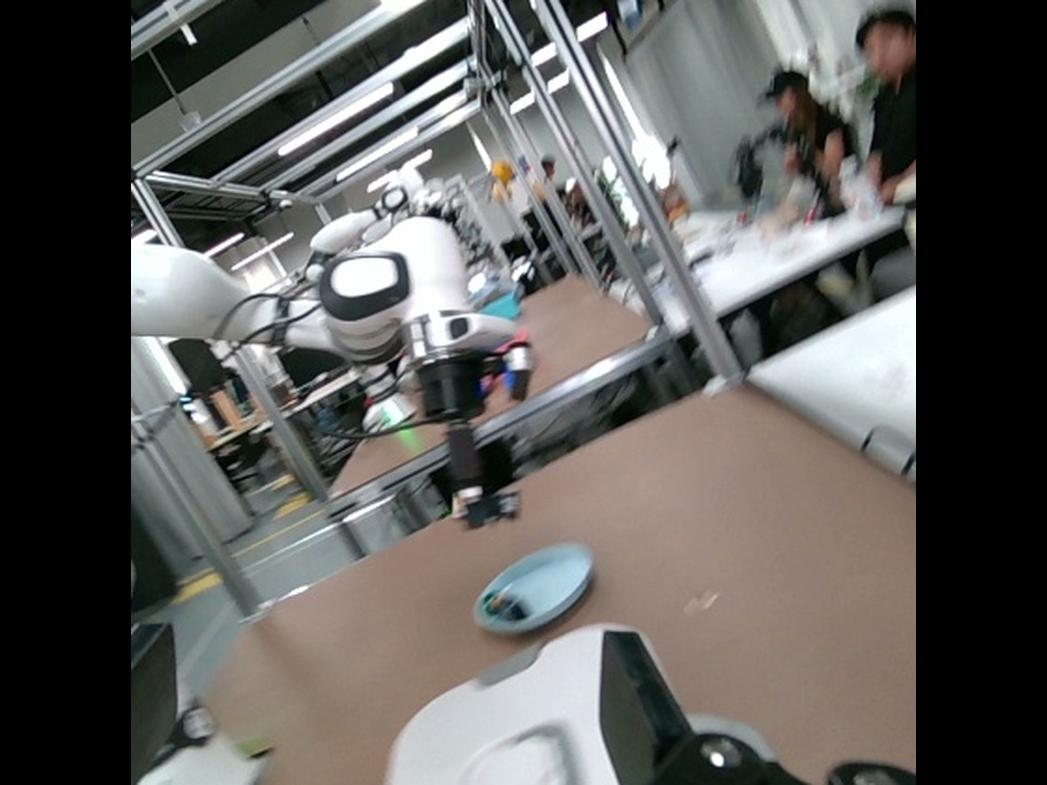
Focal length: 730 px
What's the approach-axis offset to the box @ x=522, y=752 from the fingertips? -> 11.8 inches
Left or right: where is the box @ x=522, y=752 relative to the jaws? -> right
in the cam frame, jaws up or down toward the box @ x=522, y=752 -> down
